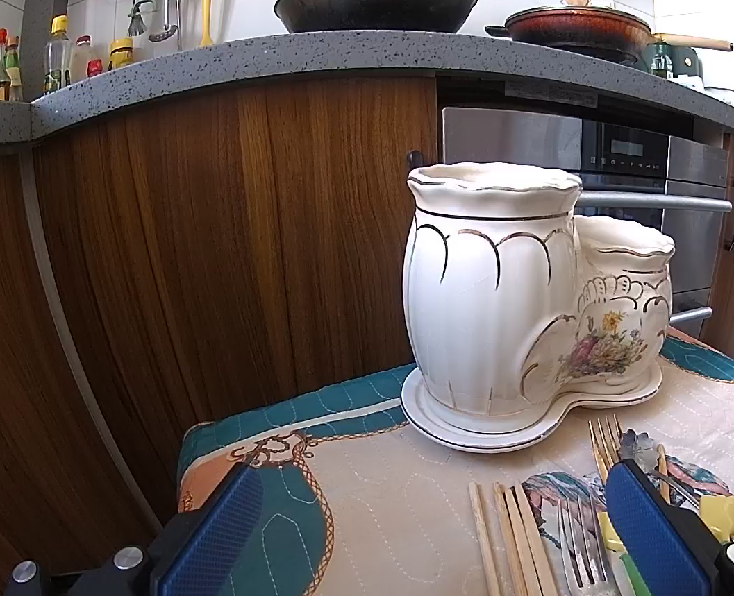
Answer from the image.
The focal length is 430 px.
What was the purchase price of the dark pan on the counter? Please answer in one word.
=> Unknown
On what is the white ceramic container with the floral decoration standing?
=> It is standing on a matching white tray on top of the patterned cloth.
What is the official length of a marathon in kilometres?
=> Approximately 42.195 kilometres
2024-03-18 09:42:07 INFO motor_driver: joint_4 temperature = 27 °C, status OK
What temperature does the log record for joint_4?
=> 27 °C
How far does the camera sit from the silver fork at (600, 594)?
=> Approx. 12.7 cm
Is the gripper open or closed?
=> It is open.
